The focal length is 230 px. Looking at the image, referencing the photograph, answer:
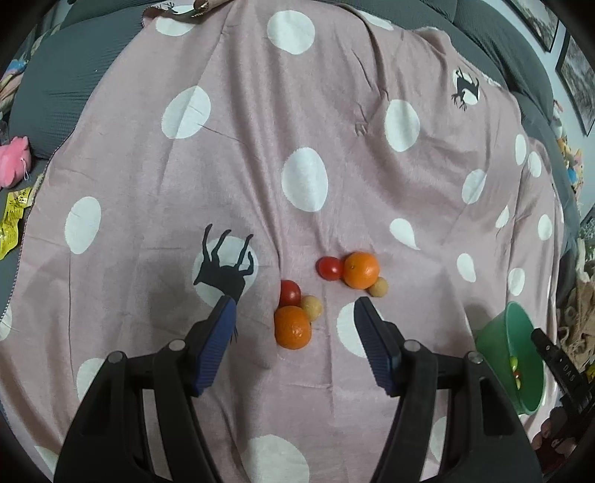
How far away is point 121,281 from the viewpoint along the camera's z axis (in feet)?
0.579

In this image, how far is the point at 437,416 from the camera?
0.548 feet

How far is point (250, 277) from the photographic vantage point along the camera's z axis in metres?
0.198

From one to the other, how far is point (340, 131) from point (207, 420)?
13.48 inches

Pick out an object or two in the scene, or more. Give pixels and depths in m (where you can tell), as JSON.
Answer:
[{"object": "green bowl", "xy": [494, 334]}, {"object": "red tomato", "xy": [328, 268], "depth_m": 0.265}, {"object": "pink toy", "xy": [13, 159]}, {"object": "pink dotted blanket", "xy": [260, 167], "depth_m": 0.225}, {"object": "small yellow fruit", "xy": [311, 307], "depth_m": 0.221}]

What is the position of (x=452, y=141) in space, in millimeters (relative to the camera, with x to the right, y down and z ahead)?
(232, -153, 262)

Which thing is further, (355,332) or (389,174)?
(389,174)

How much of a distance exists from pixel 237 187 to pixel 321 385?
0.213 meters

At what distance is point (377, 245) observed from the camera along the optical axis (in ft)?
0.952

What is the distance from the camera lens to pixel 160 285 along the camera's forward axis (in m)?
0.191

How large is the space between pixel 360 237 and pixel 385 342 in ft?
0.716

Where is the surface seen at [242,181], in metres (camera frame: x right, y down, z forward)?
(-0.057, -0.064, 0.226)

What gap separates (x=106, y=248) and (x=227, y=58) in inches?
10.05

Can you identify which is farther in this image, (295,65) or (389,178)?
(389,178)

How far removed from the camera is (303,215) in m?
0.261

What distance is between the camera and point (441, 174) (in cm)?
29.8

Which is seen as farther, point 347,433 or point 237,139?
point 237,139

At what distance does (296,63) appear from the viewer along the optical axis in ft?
0.690
